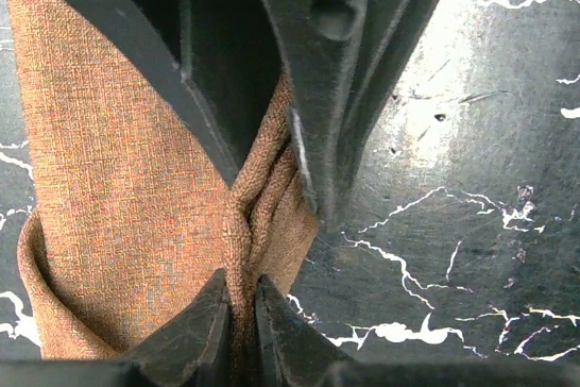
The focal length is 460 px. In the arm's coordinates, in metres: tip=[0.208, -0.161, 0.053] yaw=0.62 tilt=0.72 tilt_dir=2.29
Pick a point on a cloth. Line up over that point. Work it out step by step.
Cloth: pixel (140, 221)
Going straight down, the gripper lands at: (252, 251)
Offset right in the image: about -0.042 m
Offset up in the image: about 0.014 m
Image right, in the arm's axes = (cos(yaw), sin(yaw)) = (cos(0.62), sin(0.62)) = (0.814, 0.581)
Image up, in the arm's axes = (-sin(yaw), cos(yaw)) = (-0.581, 0.814)
Move = offset right * image right + offset up * image up = -0.042 * (0.814, 0.581) + 0.014 * (-0.581, 0.814) = (-0.042, -0.013) m
New position = tip + move = (0.208, -0.161) + (-0.042, -0.013) = (0.166, -0.174) m
Distance to move = sqrt((-0.042)^2 + (-0.013)^2) = 0.044 m
Already lined up (within 0.02 m)? 0.044 >= 0.02, so no
